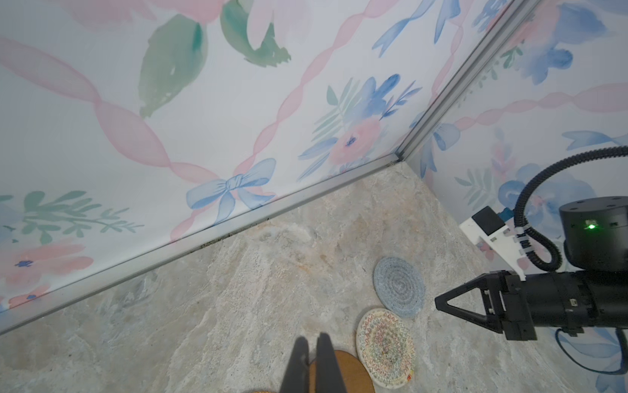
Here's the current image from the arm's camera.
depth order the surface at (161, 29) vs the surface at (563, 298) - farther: surface at (563, 298)
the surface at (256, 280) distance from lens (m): 0.390
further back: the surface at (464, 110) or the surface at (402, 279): surface at (464, 110)
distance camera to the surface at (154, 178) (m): 0.286
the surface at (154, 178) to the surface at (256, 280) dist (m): 0.198
